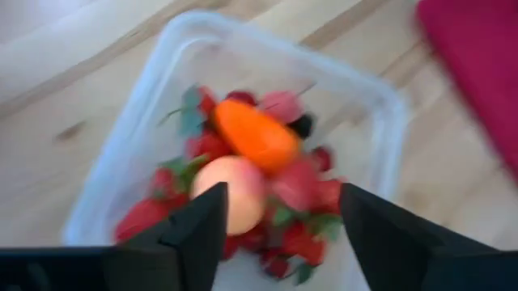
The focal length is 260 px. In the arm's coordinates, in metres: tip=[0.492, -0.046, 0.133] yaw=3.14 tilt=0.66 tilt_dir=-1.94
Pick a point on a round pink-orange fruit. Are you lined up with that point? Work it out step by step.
Round pink-orange fruit: at (235, 190)
Spot straight below the gripper: (243, 204)
Offset right in the image: about -0.007 m
Offset up in the image: about 0.011 m
Image right, in the arm's axes = (cos(yaw), sin(yaw)) = (cos(3.14), sin(3.14)) = (-1.000, 0.002)
Image up, in the arm's axes = (-sin(yaw), cos(yaw)) = (-0.002, -1.000)
Move = offset right * image right + offset up * image up = -0.007 * (-1.000, 0.002) + 0.011 * (-0.002, -1.000) = (0.007, -0.011) m
Goal = tip + move = (0.492, -0.046) + (0.007, -0.011) = (0.499, -0.057) m
Distance to move = sqrt(0.007^2 + (-0.011)^2) = 0.013 m
Lined up (within 0.02 m)? 0.013 < 0.02, so yes
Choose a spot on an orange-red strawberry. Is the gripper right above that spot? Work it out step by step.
Orange-red strawberry: at (212, 145)
Spot straight below the gripper: (243, 204)
Offset right in the image: about -0.024 m
Offset up in the image: about 0.048 m
Image right, in the arm's axes = (cos(yaw), sin(yaw)) = (cos(3.14), sin(3.14)) = (-1.000, 0.002)
Image up, in the arm's axes = (-sin(yaw), cos(yaw)) = (-0.002, -1.000)
Move = offset right * image right + offset up * image up = -0.024 * (-1.000, 0.002) + 0.048 * (-0.002, -1.000) = (0.024, -0.048) m
Goal = tip + move = (0.492, -0.046) + (0.024, -0.048) = (0.516, -0.094) m
Distance to move = sqrt(0.024^2 + (-0.048)^2) = 0.054 m
Lined up (within 0.02 m)? 0.054 >= 0.02, so no
